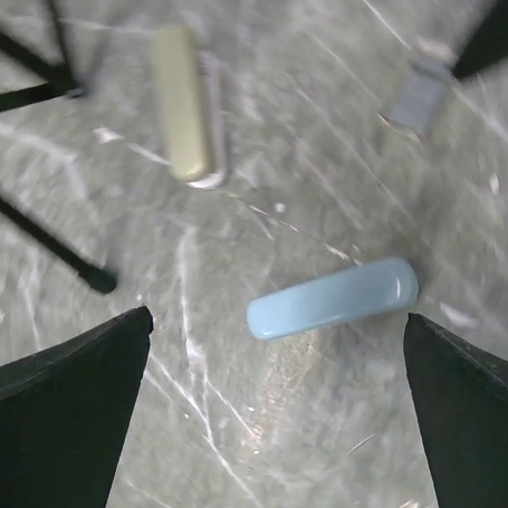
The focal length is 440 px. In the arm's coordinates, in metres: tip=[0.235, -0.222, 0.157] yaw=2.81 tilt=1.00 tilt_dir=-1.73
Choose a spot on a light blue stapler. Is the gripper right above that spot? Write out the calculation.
Light blue stapler: at (377, 287)
Going straight down, the gripper lands at: (331, 319)
Error right in the picture ≈ 0.028 m
Error up in the picture ≈ 0.018 m
Picture right, in the arm's axes = (cos(yaw), sin(yaw)) = (cos(2.81), sin(2.81)) = (-0.946, 0.326)
Picture up, in the arm's axes = (-sin(yaw), cos(yaw)) = (-0.326, -0.946)
Move = error right × picture right + error up × picture up = 0.028 × (-0.946, 0.326) + 0.018 × (-0.326, -0.946) = (-0.032, -0.008) m
Target = tip + move = (0.235, -0.222) + (-0.032, -0.008) = (0.203, -0.230) m
Distance to move = √((-0.032)² + (-0.008)²) = 0.033 m
Lined up (within 0.02 m)? 0.033 ≥ 0.02, so no
